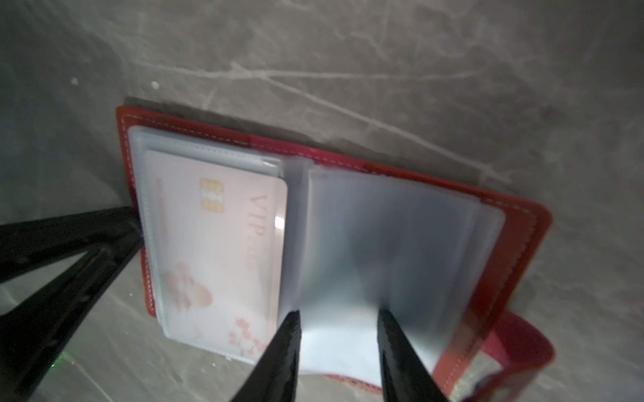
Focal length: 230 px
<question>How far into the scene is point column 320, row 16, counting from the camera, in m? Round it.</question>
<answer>0.07 metres</answer>
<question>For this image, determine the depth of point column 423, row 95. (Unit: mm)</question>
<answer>69 millimetres</answer>
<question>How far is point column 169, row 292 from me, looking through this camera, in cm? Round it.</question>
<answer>11 centimetres</answer>
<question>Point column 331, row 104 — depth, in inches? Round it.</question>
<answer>3 inches</answer>
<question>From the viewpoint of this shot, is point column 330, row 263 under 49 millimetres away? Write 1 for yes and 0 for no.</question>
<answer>0</answer>
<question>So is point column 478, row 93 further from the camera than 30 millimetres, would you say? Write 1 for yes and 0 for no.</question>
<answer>1</answer>
